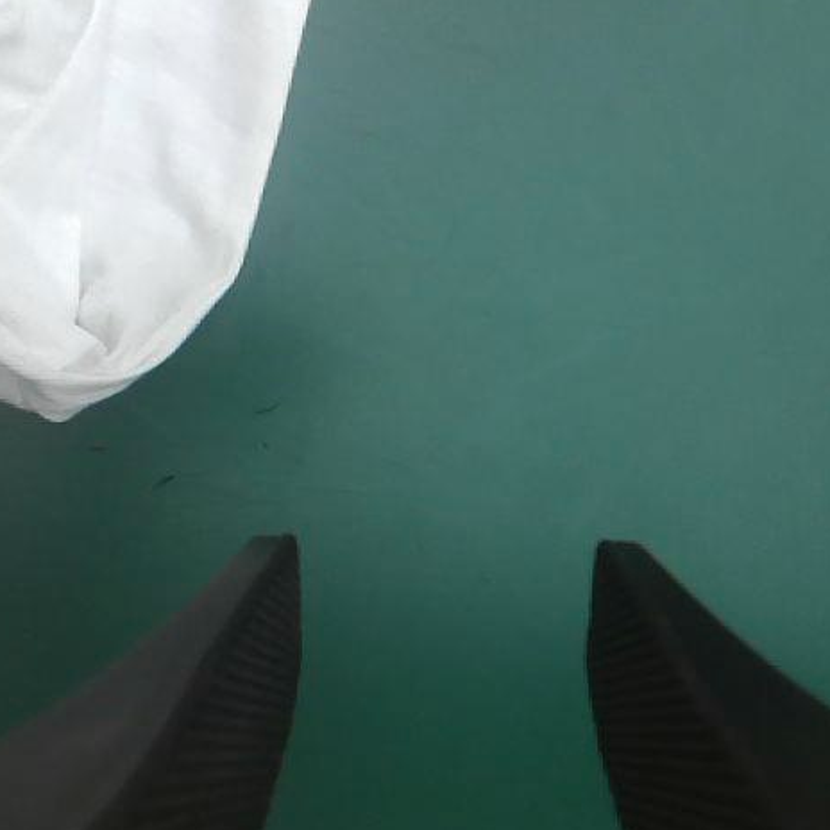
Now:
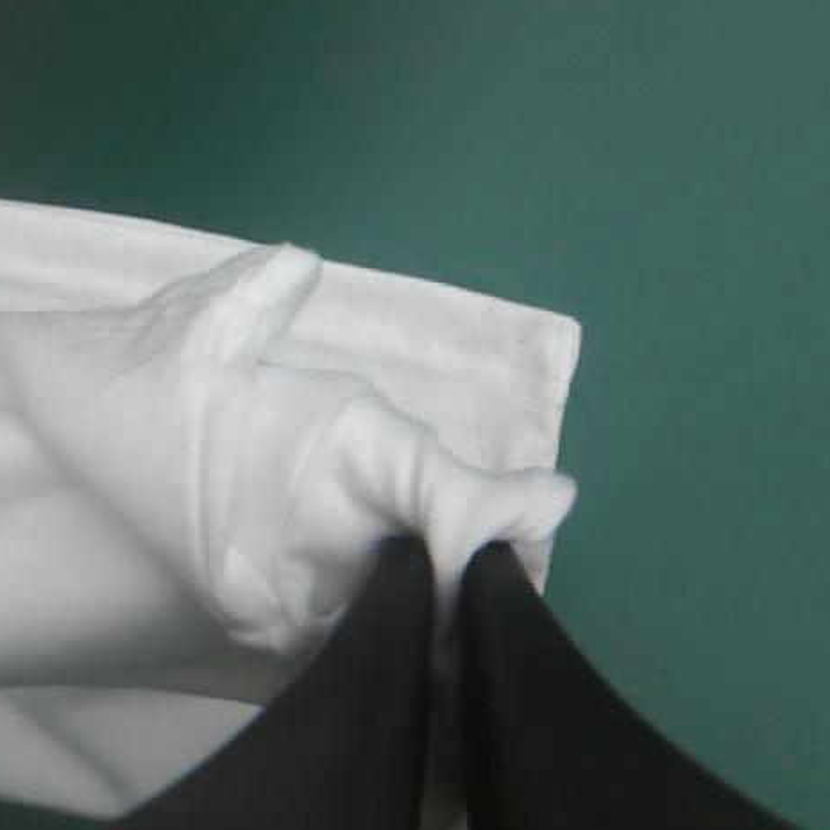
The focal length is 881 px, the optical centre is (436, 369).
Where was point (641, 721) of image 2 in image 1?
on the gripper
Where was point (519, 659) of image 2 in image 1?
on the gripper
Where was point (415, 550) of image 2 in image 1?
on the gripper
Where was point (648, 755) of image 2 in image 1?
on the gripper
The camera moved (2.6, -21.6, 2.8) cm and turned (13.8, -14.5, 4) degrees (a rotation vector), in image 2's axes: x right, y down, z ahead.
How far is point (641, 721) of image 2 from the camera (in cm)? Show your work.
Same point in image 1: it moves with the camera, so can't triangulate
Depth ≈ 7.6 cm
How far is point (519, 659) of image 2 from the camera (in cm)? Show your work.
Same point in image 1: it moves with the camera, so can't triangulate
Depth ≈ 8.7 cm
